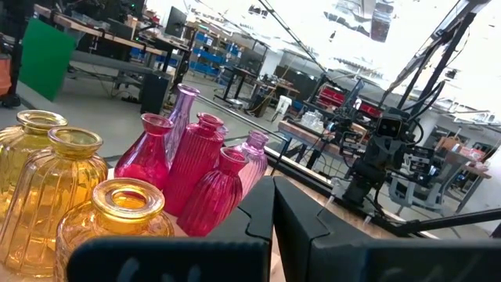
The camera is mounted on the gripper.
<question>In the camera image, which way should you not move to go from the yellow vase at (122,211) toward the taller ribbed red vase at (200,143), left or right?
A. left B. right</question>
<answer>A</answer>
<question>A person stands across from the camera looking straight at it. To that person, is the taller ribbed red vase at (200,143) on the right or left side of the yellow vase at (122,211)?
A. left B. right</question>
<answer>A</answer>
